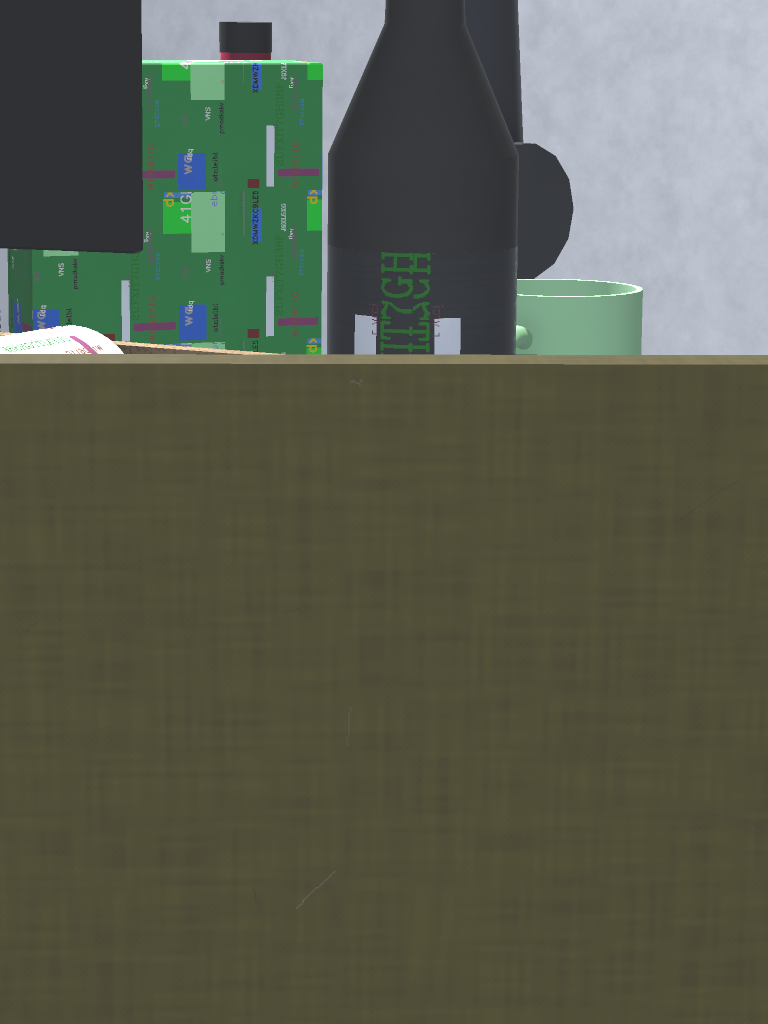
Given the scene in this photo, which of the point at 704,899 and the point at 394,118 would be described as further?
the point at 394,118

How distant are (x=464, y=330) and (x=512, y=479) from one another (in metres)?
0.333

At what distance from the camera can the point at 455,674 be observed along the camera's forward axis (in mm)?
778

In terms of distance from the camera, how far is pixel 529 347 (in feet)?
4.400

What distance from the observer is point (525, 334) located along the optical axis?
1332 mm

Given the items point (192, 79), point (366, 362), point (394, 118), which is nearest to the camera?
point (366, 362)

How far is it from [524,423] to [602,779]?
0.104 meters

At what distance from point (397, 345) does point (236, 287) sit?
426 mm

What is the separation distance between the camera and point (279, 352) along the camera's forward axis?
1523mm

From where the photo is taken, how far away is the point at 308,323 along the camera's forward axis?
5.007 feet

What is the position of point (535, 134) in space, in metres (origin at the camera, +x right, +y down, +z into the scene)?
(0.281, -0.700, 5.206)

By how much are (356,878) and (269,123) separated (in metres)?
0.777

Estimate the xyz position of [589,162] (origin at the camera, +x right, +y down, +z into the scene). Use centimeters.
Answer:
(37.5, -63.9, 513.3)

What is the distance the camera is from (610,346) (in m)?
1.346

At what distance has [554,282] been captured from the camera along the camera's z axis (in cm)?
141.3

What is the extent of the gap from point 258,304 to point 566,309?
23.7cm

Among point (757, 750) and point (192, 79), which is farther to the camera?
point (192, 79)

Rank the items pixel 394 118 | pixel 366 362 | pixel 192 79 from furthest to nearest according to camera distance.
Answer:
pixel 192 79, pixel 394 118, pixel 366 362

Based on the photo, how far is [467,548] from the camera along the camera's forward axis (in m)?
0.772

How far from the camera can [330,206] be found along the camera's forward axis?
111.2cm

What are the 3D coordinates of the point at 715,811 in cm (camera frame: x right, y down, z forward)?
(9.3, 8.4, 79.0)

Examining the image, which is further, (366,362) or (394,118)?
(394,118)

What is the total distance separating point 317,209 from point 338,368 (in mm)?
766
